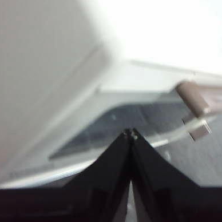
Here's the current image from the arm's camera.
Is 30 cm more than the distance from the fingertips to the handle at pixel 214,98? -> Yes.
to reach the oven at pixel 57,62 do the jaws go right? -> No.
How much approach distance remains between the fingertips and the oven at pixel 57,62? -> About 2.6 cm.
